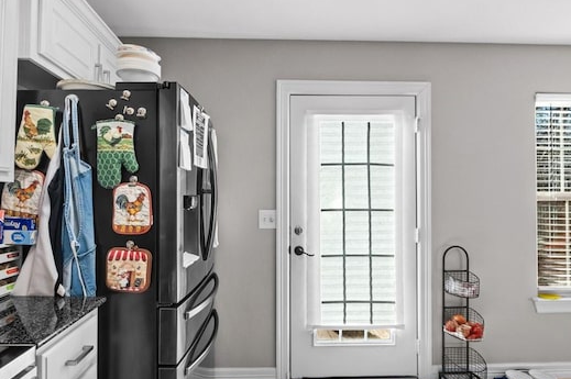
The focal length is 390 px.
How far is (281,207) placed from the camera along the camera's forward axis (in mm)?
2732

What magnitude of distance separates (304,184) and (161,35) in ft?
4.71

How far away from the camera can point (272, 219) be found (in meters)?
2.75

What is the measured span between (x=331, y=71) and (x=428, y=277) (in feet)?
5.32

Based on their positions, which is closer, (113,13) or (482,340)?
(113,13)

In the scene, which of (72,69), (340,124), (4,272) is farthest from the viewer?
(340,124)

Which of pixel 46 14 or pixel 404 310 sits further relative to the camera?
pixel 404 310

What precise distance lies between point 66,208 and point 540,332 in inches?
127

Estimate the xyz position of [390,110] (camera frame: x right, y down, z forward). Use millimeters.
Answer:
(742, -563, 2848)

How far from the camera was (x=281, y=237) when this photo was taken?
273cm

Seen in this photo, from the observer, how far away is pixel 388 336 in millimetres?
2809

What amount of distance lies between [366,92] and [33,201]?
7.19 ft

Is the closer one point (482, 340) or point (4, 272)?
point (4, 272)

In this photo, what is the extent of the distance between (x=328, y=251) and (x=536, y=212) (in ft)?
5.15

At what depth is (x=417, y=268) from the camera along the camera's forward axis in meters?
2.83

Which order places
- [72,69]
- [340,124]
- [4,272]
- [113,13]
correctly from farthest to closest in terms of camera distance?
[340,124] → [113,13] → [72,69] → [4,272]

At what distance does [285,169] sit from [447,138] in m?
1.20

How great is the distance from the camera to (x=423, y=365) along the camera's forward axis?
2774 millimetres

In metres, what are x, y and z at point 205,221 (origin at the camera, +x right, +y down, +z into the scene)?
(-0.43, 0.17, 2.03)

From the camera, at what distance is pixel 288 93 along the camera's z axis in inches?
110

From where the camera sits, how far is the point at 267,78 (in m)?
2.79

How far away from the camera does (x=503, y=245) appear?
2911 millimetres

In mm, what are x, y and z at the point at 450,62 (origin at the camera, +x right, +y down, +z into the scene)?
(1194, -924, 2935)
